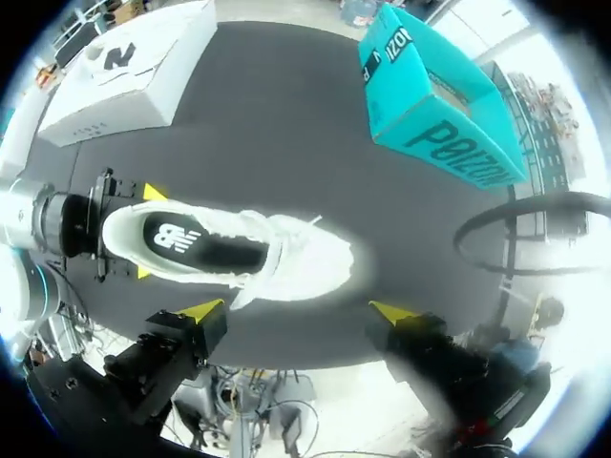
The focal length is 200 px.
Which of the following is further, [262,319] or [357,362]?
[357,362]

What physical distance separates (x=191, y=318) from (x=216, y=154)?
246 mm

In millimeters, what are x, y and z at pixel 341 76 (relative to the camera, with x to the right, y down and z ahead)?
(80, -293, 294)

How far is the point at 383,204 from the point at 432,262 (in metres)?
0.165

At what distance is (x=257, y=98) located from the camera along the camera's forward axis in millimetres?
267

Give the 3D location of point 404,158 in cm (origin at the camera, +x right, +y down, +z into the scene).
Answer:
(19.1, -13.2, 31.4)

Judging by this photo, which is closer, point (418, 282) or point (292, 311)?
point (292, 311)

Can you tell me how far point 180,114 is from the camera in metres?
0.244

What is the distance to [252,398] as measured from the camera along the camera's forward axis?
813 millimetres

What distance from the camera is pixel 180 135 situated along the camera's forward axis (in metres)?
0.246

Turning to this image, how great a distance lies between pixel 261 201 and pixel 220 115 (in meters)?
0.154

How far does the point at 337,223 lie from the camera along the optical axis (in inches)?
11.43

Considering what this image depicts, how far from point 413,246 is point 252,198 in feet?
0.924

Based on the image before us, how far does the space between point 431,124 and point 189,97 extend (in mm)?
375

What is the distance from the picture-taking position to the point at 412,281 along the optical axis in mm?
319

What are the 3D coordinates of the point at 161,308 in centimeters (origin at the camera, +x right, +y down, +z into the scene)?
(-21.3, 12.0, 24.3)

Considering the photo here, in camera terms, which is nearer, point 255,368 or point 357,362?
point 255,368

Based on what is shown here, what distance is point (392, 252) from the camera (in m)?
0.309

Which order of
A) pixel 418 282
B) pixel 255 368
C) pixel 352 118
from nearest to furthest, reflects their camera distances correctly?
pixel 255 368
pixel 352 118
pixel 418 282

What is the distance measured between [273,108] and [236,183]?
0.443 ft

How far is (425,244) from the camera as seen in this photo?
0.323 m

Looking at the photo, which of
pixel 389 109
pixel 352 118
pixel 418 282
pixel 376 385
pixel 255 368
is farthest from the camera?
pixel 376 385

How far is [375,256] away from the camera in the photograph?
303 mm
